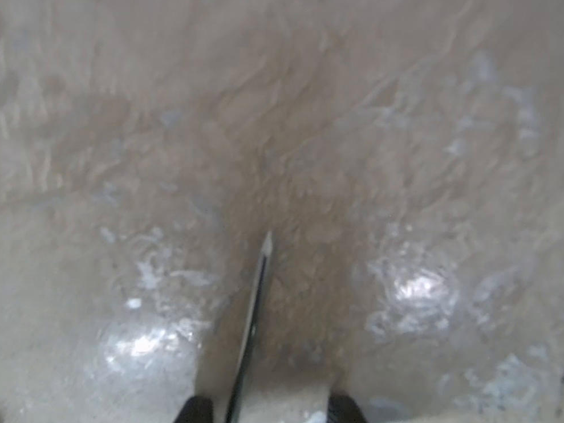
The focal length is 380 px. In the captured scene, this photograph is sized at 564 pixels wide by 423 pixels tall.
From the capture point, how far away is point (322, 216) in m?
0.081

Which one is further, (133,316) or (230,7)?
(133,316)

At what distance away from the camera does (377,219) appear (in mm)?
81

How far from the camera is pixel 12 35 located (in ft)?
0.231

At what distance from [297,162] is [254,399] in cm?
5.8

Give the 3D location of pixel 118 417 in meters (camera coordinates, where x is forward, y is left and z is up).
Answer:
(0.100, 0.043, -0.050)

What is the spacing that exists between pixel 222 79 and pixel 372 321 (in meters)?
0.059

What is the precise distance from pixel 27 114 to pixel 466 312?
0.333 ft

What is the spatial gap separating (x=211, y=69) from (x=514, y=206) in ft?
0.217

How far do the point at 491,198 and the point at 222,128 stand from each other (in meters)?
0.056

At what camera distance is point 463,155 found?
7.7cm

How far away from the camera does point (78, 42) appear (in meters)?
0.071

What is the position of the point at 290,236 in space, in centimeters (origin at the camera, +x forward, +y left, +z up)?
(8.3, -0.2, -0.5)

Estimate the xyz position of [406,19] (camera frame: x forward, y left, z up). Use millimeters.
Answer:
(69, -22, 32)

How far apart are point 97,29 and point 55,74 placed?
1.2 centimetres

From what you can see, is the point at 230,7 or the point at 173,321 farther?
the point at 173,321

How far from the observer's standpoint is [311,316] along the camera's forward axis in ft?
0.293

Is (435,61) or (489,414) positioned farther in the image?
(489,414)

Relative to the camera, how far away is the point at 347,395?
95 mm

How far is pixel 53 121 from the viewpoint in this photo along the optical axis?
0.248ft

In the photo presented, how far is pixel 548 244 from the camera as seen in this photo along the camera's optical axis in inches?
3.26
